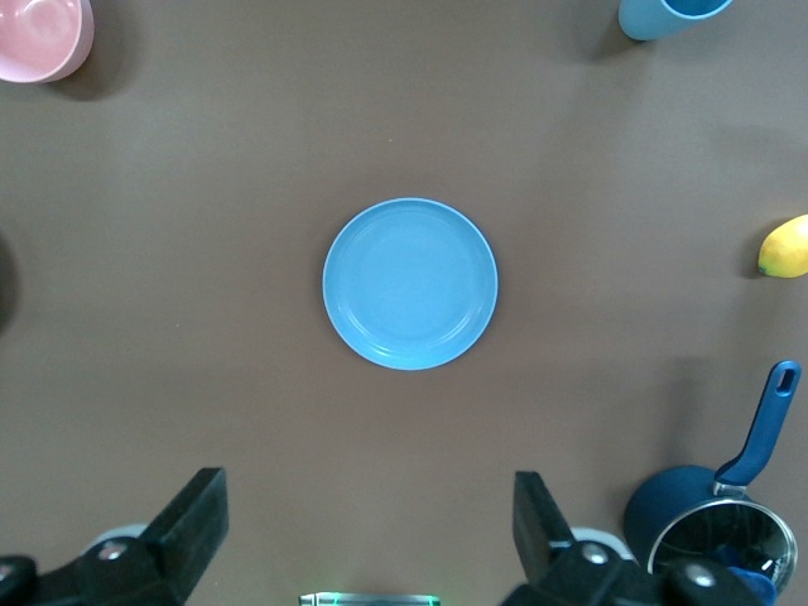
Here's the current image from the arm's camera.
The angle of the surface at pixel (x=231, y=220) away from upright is 90°.
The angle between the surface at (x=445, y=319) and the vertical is 87°.
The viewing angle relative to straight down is 12°.
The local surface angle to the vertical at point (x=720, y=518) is 83°.
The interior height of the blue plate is 11 mm.
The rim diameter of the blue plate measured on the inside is 186 mm.
